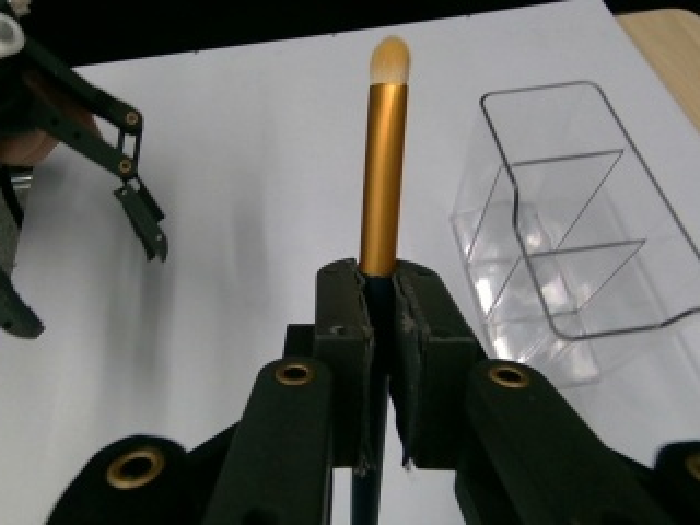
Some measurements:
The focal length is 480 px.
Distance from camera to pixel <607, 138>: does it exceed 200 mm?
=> Yes
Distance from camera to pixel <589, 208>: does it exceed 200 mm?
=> Yes
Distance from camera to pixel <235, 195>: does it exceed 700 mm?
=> No
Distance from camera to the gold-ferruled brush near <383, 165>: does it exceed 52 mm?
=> Yes
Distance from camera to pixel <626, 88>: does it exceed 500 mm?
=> No
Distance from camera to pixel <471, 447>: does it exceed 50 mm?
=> Yes
